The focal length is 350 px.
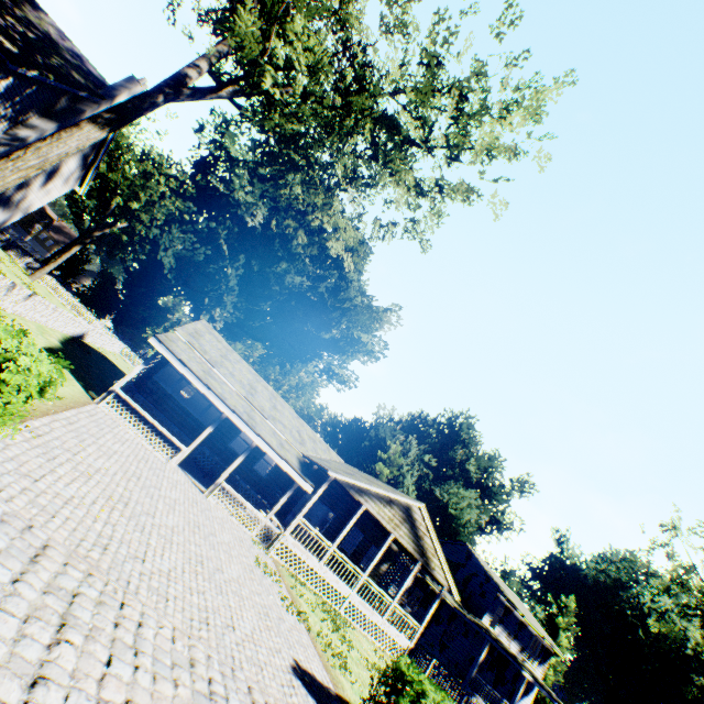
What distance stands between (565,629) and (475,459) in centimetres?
2742

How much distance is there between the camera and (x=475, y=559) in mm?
35406

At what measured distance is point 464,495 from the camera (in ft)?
150

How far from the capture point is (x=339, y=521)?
22.0 metres

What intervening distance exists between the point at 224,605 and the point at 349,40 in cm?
1720

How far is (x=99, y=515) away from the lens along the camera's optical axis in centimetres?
717

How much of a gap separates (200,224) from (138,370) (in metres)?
29.5

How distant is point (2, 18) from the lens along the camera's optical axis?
1473cm

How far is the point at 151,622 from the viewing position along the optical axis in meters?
5.63

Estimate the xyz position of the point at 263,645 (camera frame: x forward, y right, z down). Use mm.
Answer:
(8094, -2036, 6741)

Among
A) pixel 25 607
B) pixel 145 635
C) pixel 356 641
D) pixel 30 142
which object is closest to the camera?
pixel 25 607

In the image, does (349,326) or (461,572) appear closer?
(461,572)

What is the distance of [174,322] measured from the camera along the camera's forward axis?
43625mm

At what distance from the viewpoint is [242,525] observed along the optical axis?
53.8 ft

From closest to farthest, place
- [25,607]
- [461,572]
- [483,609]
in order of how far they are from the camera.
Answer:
1. [25,607]
2. [483,609]
3. [461,572]

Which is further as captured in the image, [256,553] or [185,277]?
[185,277]

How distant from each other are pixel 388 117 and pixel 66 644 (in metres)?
12.6

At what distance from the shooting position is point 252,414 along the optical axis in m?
19.1

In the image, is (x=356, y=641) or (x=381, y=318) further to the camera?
(x=381, y=318)

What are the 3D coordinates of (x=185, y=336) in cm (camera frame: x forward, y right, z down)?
(1909, -904, -87)

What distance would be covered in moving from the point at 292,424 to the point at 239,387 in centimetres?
537

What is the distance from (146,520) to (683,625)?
8798 cm

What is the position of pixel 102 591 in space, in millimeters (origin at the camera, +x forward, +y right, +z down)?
(5336, -3777, 3627)
